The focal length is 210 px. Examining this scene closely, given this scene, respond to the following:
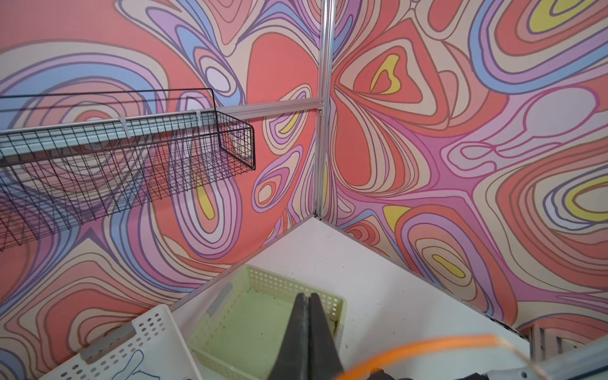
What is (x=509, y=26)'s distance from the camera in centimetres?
42.6

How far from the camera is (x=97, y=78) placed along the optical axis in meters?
0.378

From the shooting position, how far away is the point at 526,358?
0.488m

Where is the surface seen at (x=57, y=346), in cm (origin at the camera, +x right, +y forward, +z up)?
(-51.6, 44.1, -31.1)

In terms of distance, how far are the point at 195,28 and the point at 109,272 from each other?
0.539 metres

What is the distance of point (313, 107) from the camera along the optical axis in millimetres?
748

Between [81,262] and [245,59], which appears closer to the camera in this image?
[81,262]

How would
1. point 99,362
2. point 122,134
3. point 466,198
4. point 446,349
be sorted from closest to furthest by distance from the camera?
1. point 122,134
2. point 99,362
3. point 446,349
4. point 466,198

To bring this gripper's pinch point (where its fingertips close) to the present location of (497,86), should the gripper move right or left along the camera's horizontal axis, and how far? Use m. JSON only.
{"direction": "right", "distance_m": 0.420}

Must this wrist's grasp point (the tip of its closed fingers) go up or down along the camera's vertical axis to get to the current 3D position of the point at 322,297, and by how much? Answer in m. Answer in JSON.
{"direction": "down", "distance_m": 0.211}

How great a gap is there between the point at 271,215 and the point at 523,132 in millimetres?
719

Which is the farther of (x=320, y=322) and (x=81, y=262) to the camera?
(x=81, y=262)

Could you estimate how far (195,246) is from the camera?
1.992ft

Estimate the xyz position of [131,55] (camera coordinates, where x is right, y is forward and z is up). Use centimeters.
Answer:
(-33.0, 40.1, 23.2)

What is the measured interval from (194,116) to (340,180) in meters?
0.560

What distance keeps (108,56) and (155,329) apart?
53.7 centimetres

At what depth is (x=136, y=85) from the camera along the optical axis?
41.9 centimetres

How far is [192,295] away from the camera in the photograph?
0.625 metres

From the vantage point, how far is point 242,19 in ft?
1.702

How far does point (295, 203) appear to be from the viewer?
0.882 m

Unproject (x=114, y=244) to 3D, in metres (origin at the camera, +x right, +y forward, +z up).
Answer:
(-0.422, 0.468, -0.120)

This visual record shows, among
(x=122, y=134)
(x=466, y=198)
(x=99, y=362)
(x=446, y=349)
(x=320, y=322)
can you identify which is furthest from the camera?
(x=466, y=198)

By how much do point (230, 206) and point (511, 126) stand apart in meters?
0.734

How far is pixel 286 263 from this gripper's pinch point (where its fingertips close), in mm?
644

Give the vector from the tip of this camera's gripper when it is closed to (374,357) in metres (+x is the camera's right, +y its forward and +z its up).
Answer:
(0.156, 0.388, -0.313)

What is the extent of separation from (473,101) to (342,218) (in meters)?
0.572
